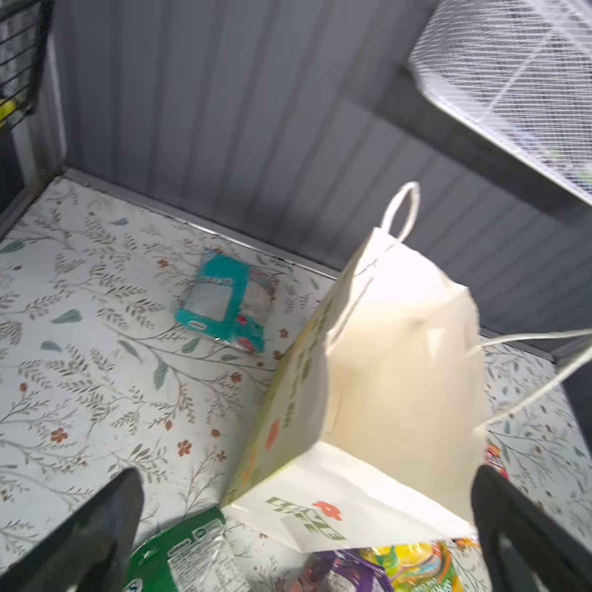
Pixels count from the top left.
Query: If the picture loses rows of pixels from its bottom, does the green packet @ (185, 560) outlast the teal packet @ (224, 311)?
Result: no
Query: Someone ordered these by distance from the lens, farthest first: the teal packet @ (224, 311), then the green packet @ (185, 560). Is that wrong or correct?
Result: correct
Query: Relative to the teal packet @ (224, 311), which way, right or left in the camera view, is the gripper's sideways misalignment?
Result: right
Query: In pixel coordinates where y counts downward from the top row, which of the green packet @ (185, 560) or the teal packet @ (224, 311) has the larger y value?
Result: the green packet
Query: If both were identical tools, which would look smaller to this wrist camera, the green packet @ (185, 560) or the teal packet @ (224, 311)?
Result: the teal packet
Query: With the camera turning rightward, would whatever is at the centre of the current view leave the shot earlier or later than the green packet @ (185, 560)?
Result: later
